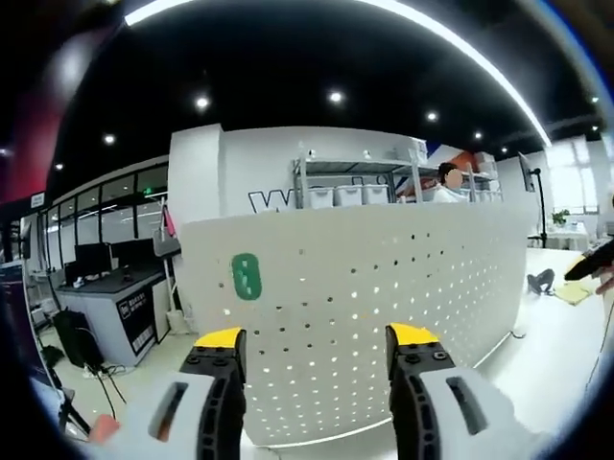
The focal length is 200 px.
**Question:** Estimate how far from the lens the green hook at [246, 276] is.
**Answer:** about 17.7 centimetres

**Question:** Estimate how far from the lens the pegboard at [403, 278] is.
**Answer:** about 21.2 centimetres

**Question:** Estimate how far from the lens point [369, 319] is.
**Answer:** about 20.5 centimetres

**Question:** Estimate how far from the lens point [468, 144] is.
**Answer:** about 329.0 centimetres

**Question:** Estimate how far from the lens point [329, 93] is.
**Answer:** about 213.0 centimetres

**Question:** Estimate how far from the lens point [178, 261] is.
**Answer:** about 202.9 centimetres

